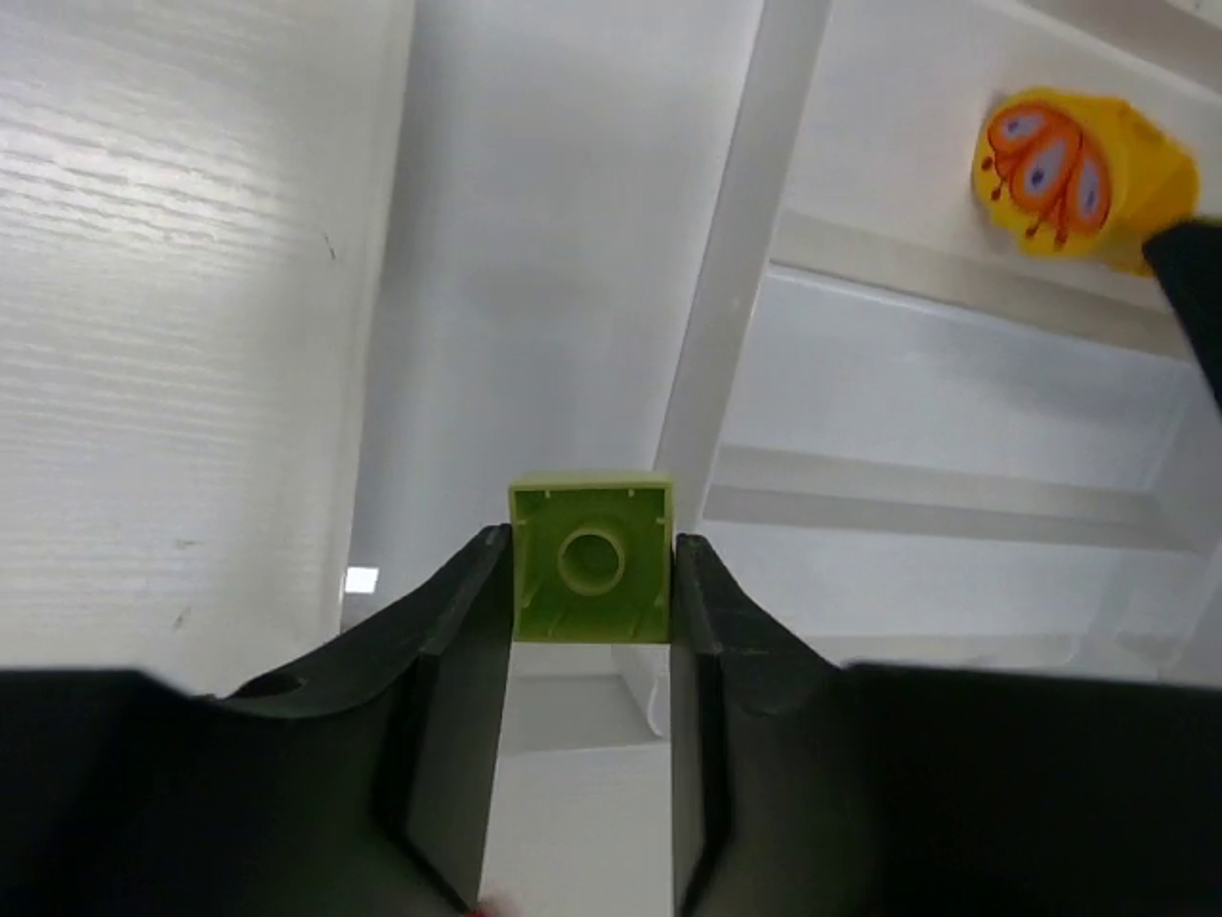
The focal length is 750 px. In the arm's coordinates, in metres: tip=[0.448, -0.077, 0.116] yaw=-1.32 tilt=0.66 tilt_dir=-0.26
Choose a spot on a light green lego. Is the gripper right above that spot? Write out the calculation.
Light green lego: pixel (589, 558)
Spot straight below the gripper: (580, 549)
Offset right in the picture ≈ 0.000 m
Offset up in the picture ≈ -0.002 m
Picture right, in the arm's axes = (cos(yaw), sin(yaw)) = (cos(-1.32), sin(-1.32)) = (0.248, -0.969)
Picture up, in the arm's axes = (-sin(yaw), cos(yaw)) = (0.969, 0.248)
Move = offset right * picture right + offset up * picture up = 0.000 * (0.248, -0.969) + (-0.002) * (0.969, 0.248) = (-0.002, 0.000) m
Goal = tip + move = (0.448, -0.077) + (-0.002, 0.000) = (0.446, -0.077) m
Distance to move = sqrt((-0.002)^2 + 0.000^2) = 0.002 m
Lined up (within 0.02 m)? 0.002 < 0.02, so yes
